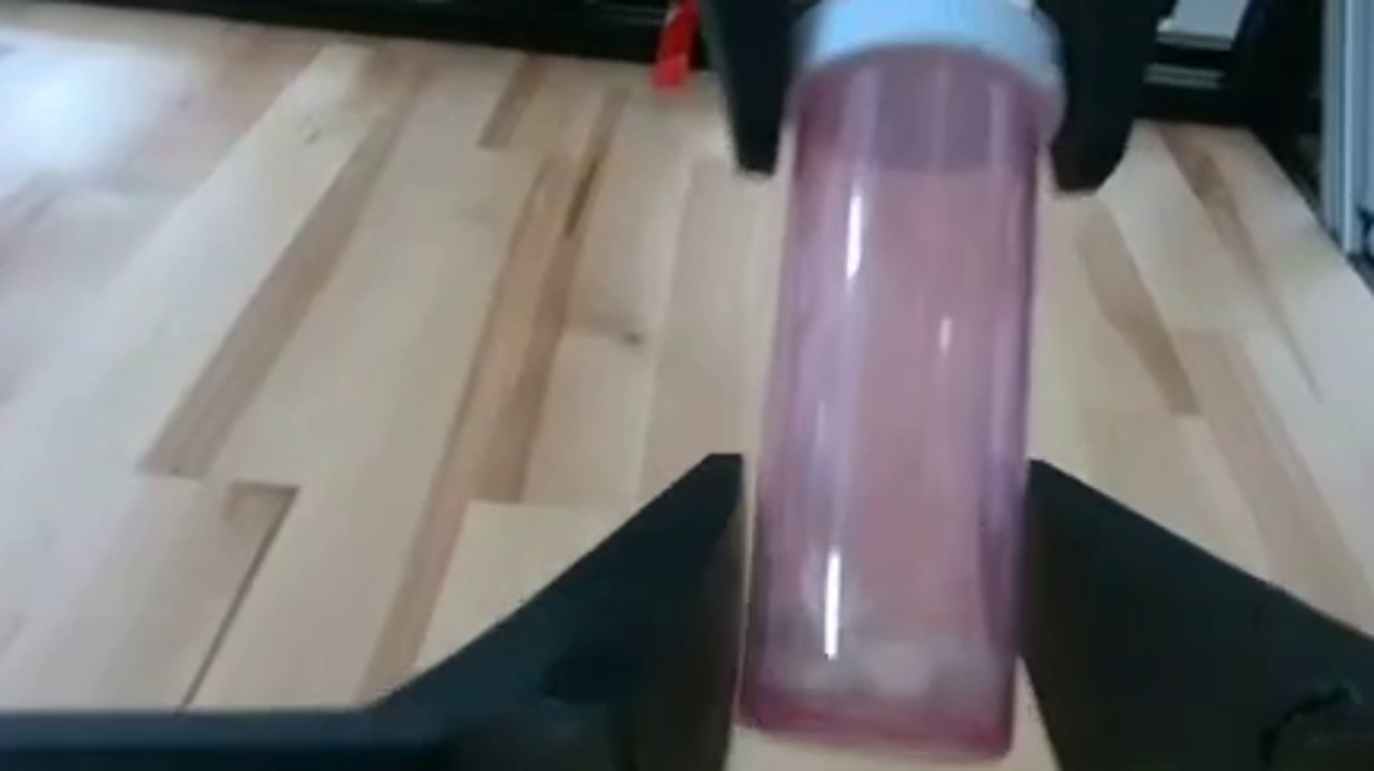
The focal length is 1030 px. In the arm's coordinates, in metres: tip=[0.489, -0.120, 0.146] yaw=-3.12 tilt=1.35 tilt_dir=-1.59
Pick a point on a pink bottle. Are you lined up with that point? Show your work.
Pink bottle: pixel (893, 360)
Where the gripper would land if it went straight down: (881, 499)
Gap right in the picture ≈ -0.005 m
Gap up in the picture ≈ -0.014 m (measured in the arm's xy plane; from this camera angle, the point appears above the landing spot)
Picture right, in the arm's axes = (cos(yaw), sin(yaw)) = (cos(-3.12), sin(-3.12)) = (-1.000, -0.022)
Picture up, in the arm's axes = (-sin(yaw), cos(yaw)) = (0.022, -1.000)
Move = gap right × picture right + gap up × picture up = -0.005 × (-1.000, -0.022) + (-0.014) × (0.022, -1.000) = (0.005, 0.014) m
Target = tip + move = (0.489, -0.120) + (0.005, 0.014) = (0.494, -0.106) m
Distance to move = √(0.005² + 0.014²) = 0.015 m
Lined up (within 0.02 m)? 0.015 < 0.02, so yes
